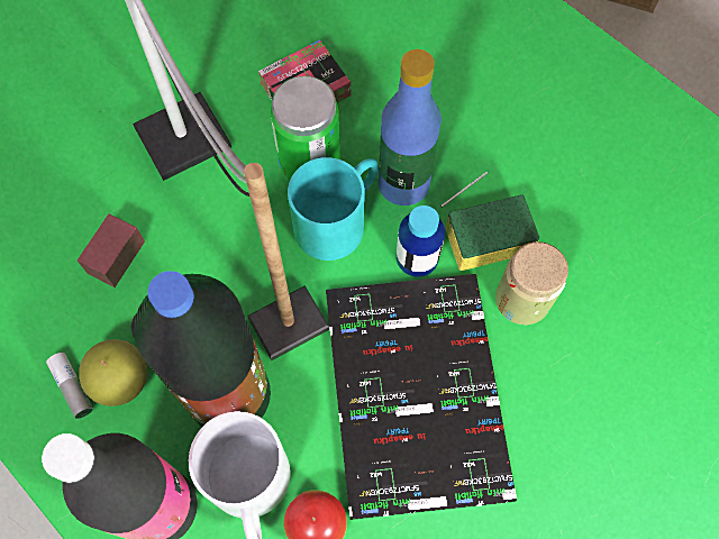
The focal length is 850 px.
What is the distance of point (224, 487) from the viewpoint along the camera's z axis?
85.0cm

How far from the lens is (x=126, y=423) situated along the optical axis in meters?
0.878

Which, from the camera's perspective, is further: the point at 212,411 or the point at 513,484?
the point at 513,484

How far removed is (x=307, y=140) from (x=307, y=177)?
0.046 metres

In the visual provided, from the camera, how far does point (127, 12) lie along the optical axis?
107.3cm

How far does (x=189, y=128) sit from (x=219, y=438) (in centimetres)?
37.2

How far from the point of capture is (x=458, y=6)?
3.536 ft

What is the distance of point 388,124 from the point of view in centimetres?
84.3

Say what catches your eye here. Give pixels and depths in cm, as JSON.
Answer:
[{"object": "bottle", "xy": [121, 486], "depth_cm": 63.7}, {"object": "jar", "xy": [305, 122], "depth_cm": 87.0}]

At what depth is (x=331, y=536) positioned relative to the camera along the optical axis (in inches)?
31.15

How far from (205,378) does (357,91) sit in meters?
0.486

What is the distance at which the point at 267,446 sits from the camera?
34.10 inches

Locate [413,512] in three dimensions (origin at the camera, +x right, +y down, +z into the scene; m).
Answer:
(0.054, 0.241, 0.846)

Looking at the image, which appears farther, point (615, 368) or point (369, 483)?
point (615, 368)

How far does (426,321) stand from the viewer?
35.83 inches

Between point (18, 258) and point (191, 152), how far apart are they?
229mm

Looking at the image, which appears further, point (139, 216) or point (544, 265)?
point (139, 216)

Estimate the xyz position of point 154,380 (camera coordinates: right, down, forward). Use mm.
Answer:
(-217, 117, 895)
